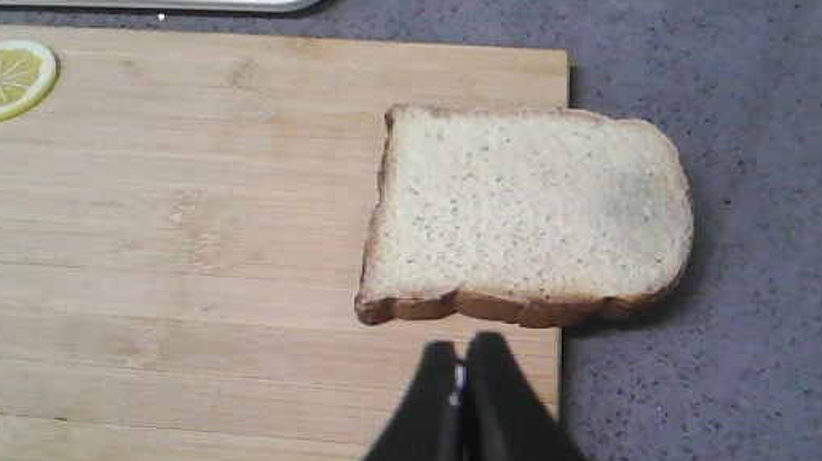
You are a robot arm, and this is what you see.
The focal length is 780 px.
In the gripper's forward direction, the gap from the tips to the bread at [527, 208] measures 219 mm.
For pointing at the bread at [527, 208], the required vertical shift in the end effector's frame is down.
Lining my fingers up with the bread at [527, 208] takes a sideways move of 26 mm to the right.
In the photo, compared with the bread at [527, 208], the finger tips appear lower.
